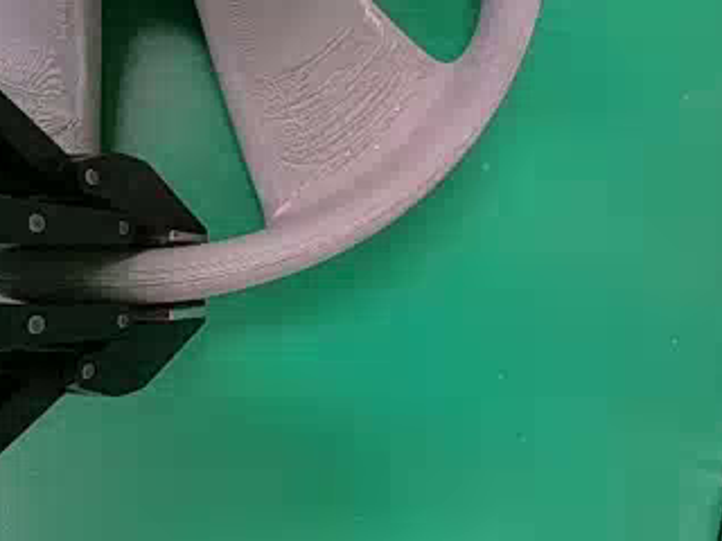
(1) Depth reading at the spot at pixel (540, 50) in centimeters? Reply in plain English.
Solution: The camera is 27.8cm from the spot at pixel (540, 50).
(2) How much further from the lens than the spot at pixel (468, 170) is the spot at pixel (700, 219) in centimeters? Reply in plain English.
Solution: I'd say 6.0cm.
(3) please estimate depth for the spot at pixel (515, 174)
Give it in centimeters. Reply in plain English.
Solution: It's 27.0cm away.
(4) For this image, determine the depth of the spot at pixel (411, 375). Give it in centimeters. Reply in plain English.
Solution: About 25.1cm.
